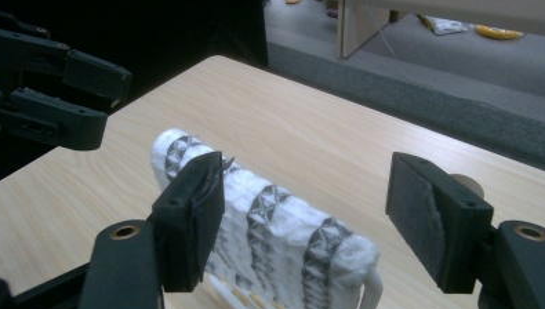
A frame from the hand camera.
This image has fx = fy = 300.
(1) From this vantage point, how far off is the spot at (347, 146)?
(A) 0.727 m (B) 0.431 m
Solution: B
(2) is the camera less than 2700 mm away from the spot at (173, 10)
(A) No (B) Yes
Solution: B
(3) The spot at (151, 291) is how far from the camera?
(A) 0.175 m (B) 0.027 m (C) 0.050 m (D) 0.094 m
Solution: C
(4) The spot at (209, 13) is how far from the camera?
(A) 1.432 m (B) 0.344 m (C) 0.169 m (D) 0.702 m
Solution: A
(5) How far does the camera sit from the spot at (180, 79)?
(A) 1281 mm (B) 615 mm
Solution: B
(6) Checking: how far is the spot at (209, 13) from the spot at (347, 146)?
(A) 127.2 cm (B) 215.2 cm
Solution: A
